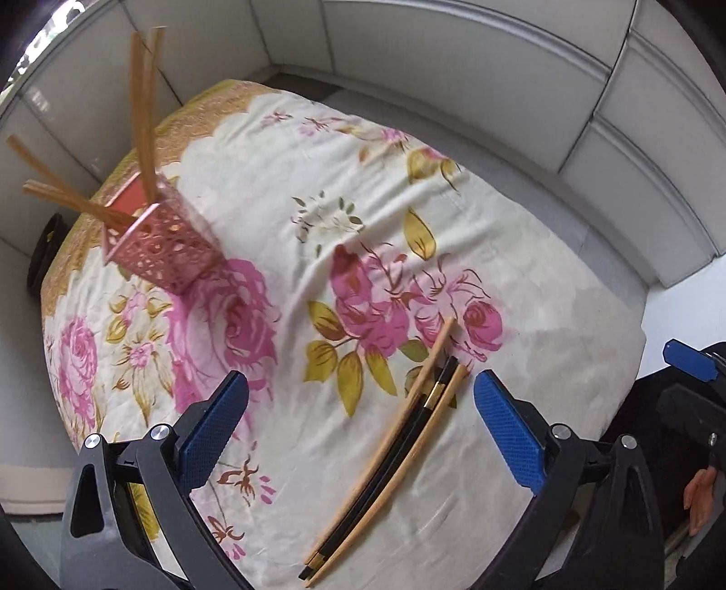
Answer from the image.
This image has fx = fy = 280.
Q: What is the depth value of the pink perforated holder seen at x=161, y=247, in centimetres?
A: 18.6 centimetres
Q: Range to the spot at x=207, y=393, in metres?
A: 0.206 metres
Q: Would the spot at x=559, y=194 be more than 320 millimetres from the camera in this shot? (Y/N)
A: Y
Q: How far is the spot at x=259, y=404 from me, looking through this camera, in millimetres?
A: 201 millimetres
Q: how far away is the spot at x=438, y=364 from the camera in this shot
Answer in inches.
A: 7.7 inches
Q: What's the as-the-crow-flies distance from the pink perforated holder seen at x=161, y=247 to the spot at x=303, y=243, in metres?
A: 0.127 metres
